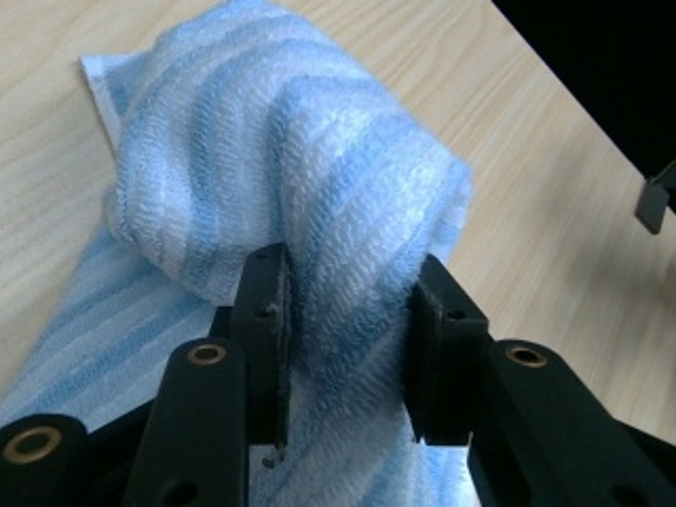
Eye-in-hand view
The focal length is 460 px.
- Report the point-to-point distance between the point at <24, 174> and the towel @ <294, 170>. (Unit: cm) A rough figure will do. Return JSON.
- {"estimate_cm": 11}
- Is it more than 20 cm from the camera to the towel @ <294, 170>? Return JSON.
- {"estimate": false}
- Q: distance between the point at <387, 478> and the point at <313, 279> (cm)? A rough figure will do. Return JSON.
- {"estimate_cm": 4}
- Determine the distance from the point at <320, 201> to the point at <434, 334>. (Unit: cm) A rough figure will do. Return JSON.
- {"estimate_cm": 4}
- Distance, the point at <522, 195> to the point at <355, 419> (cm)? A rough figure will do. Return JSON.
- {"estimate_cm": 23}
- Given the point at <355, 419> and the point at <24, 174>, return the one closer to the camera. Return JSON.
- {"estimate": "point at <355, 419>"}
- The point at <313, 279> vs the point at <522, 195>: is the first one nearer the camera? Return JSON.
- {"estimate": true}
